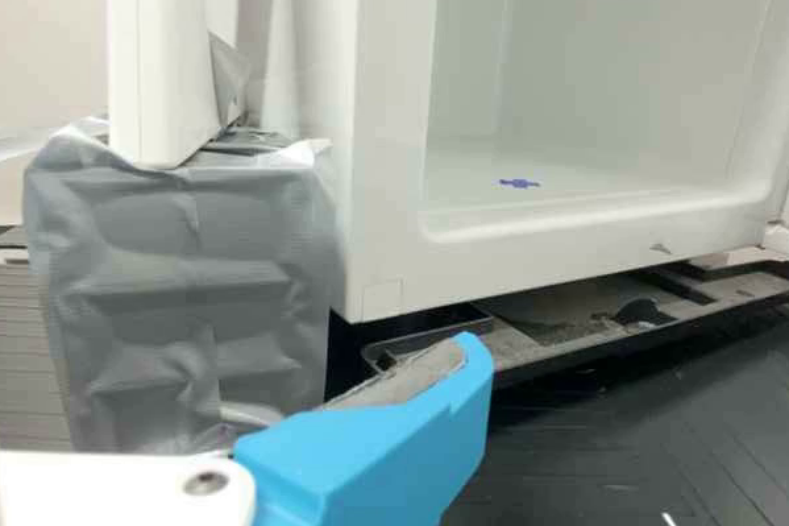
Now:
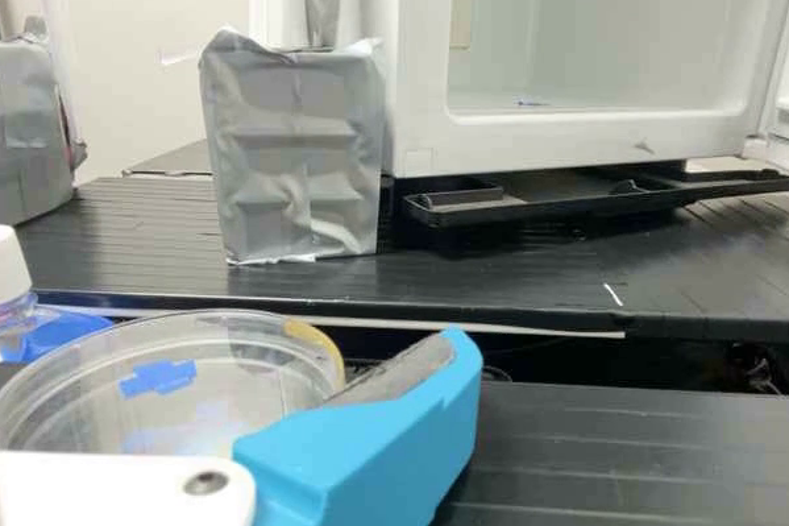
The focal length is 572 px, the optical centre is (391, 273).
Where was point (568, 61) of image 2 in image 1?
[543, 112]
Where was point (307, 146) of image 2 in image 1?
[213, 303]
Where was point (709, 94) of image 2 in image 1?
[723, 171]
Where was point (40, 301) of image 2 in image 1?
out of view
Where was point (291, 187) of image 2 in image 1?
[188, 362]
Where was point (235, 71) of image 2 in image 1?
[84, 198]
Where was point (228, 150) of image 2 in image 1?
[79, 319]
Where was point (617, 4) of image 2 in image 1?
[604, 52]
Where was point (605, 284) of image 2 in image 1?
[662, 508]
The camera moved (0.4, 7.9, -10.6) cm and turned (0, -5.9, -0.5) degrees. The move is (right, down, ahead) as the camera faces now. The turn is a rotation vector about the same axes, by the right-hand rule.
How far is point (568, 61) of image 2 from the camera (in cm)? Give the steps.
Same point in image 1: (543, 112)
Lens distortion: small
With the camera's turn undone = (543, 112) rotated by (0, 5.9, 0.5) degrees = (610, 108)
Disparity in y = 108 - 61 = 47 px
Pixels from centre = 108 - 273 = -165 px
Depth = (focal length * move down - pixels from centre * move ahead) / disparity = (572 * 7.9 - (-165) * (-10.6)) / 47 = (4518.8 - 1749) / 47 = 2769.8 / 47 = 58.9 cm
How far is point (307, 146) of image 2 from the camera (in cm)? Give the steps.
Same point in image 1: (213, 303)
Lens distortion: small
With the camera's turn undone = (213, 303) rotated by (0, 5.9, 0.5) degrees = (276, 301)
Disparity in y = 301 - 146 = 155 px
Pixels from centre = 301 - 273 = 28 px
Depth = (focal length * move down - pixels from centre * move ahead) / disparity = (572 * 7.9 - 28 * (-10.6)) / 155 = (4518.8 - (-296.8)) / 155 = 4815.6 / 155 = 31.1 cm
